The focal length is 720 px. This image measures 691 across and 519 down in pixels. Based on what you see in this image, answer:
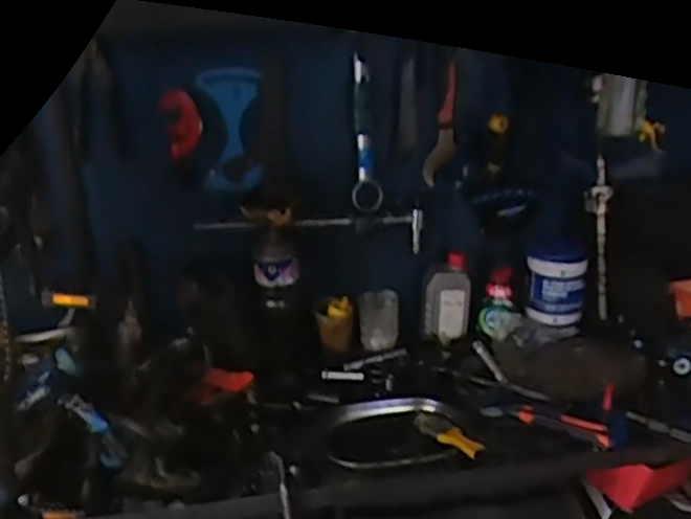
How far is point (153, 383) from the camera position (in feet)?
3.465

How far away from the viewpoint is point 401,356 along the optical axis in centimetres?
123.1

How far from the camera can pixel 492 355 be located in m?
1.242

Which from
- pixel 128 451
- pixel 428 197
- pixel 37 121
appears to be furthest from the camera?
pixel 428 197

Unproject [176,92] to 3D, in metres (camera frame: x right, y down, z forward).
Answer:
(-0.258, -0.255, 1.097)

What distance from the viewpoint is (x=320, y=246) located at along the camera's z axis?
1180 mm

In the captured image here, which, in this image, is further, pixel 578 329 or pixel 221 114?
pixel 578 329

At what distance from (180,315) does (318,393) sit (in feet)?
0.857

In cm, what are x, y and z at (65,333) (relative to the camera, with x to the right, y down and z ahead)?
(-46.1, 12.2, 118.2)

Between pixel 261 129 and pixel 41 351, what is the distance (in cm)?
49.5

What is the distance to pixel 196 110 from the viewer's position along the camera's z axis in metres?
1.107

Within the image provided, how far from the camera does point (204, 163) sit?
3.733 ft

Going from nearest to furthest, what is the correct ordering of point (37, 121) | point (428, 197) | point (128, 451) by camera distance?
point (128, 451)
point (37, 121)
point (428, 197)

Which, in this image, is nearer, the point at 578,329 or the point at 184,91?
the point at 184,91

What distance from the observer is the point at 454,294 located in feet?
4.104

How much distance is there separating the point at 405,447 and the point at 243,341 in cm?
31.0

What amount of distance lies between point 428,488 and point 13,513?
52.8 cm

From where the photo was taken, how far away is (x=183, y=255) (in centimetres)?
115.7

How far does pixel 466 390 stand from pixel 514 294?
22.6 centimetres

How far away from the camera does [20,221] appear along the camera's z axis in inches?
36.92

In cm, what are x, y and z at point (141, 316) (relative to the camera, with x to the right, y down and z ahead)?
(-33.6, 9.4, 118.4)

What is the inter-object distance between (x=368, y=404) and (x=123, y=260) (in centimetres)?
46.1

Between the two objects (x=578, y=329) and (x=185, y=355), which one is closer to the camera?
(x=185, y=355)
